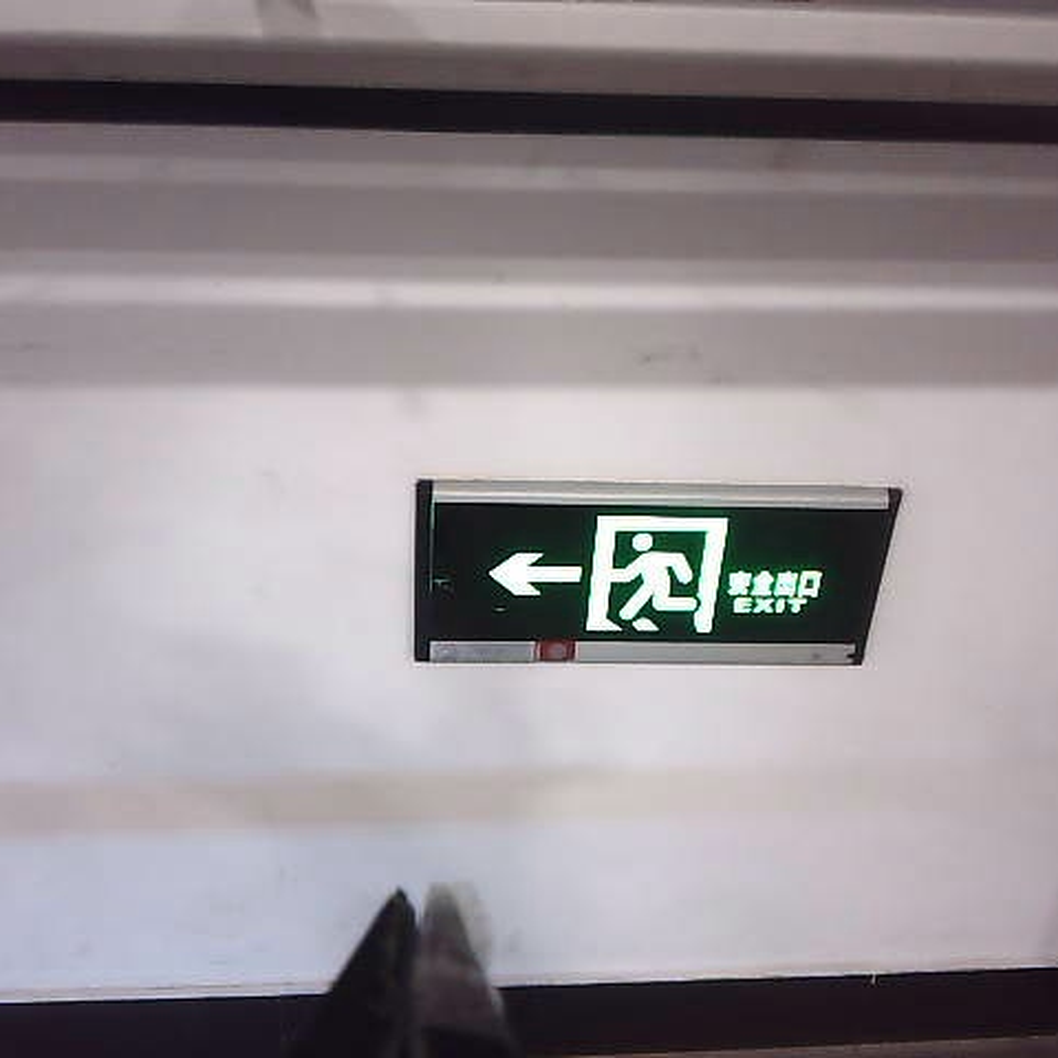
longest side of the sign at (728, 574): 0.36 metres.
